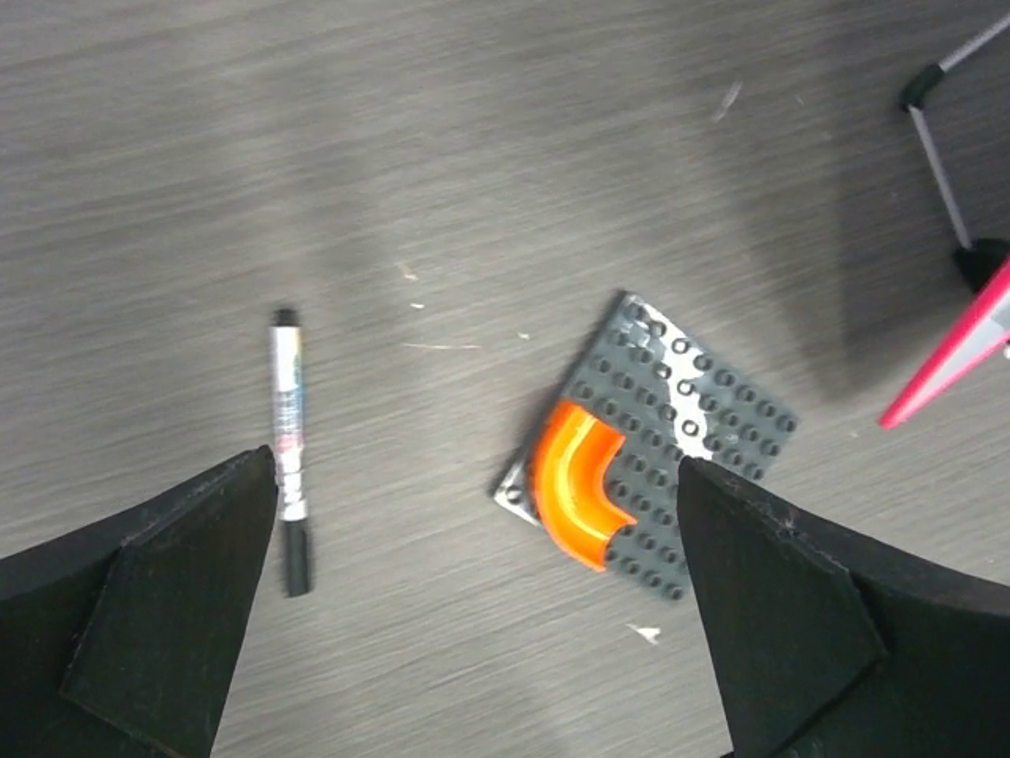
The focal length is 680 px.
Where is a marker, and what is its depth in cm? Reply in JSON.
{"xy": [288, 390], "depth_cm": 32.4}
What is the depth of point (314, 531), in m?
0.342
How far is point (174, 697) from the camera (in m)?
0.099
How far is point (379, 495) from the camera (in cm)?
34.5
